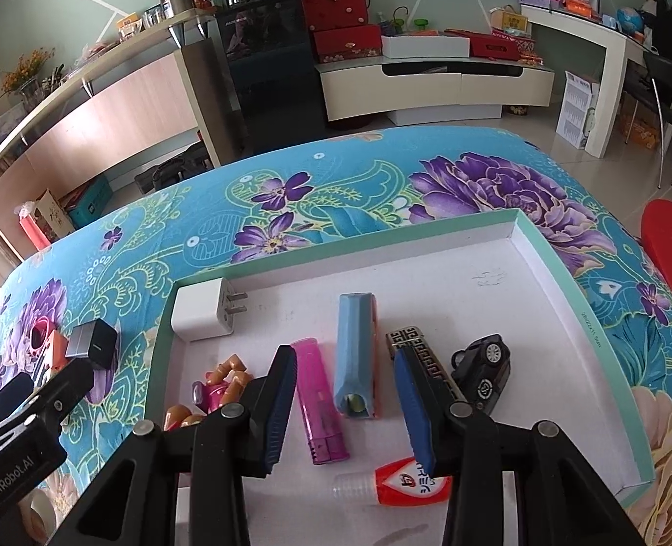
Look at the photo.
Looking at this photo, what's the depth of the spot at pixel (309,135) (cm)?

Around 117.1 centimetres.

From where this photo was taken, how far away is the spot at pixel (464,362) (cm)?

Roughly 15.1 centimetres from the viewpoint.

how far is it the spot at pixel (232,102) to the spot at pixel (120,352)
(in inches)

My estimate is 54.9 inches.

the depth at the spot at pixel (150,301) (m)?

Roughly 0.248 metres.

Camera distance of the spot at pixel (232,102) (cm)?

Roughly 123.8 centimetres from the viewpoint.

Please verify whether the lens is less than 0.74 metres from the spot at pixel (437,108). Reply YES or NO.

NO.

